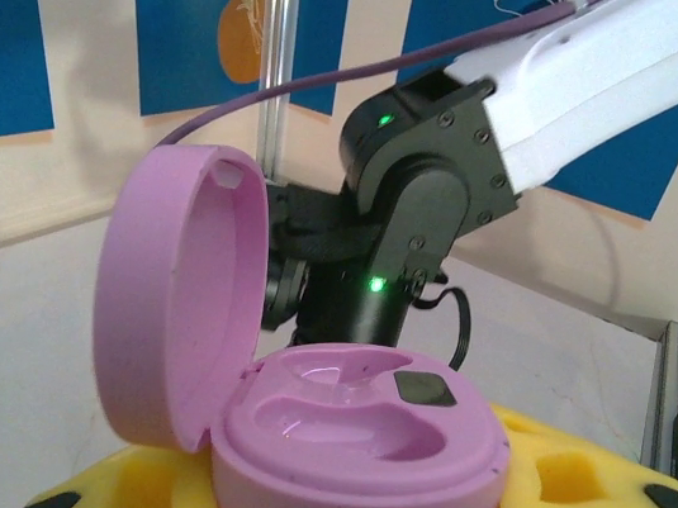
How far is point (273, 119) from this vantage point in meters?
0.938

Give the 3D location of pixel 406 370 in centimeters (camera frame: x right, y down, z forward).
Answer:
(1.1, 2.0, 8.5)

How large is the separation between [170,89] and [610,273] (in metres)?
0.704

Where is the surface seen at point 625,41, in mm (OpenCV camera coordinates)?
(118, -88, 200)

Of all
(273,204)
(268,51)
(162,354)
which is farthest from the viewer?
(268,51)

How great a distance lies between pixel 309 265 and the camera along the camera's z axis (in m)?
0.247

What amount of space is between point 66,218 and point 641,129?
0.775 metres

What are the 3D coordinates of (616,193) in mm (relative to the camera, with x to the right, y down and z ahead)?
(381, -83, 668)

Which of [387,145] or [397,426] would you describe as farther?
[387,145]

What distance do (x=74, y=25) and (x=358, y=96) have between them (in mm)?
430

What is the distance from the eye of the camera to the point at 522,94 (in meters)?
0.202

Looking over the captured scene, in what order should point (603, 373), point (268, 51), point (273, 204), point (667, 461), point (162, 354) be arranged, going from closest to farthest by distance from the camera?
point (162, 354) → point (273, 204) → point (667, 461) → point (603, 373) → point (268, 51)

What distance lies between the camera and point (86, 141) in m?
0.671

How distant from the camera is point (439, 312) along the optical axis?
0.621 meters

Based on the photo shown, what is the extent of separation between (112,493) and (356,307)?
0.584 feet

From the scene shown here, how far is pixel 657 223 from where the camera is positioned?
653 millimetres

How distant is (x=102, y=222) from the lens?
0.697 metres

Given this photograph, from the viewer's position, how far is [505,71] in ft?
0.670

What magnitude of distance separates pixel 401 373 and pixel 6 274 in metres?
0.614

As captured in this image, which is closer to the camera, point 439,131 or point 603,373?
point 439,131

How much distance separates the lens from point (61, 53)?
0.601 m

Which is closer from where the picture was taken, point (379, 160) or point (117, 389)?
point (117, 389)

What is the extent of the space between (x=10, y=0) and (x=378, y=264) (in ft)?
1.844
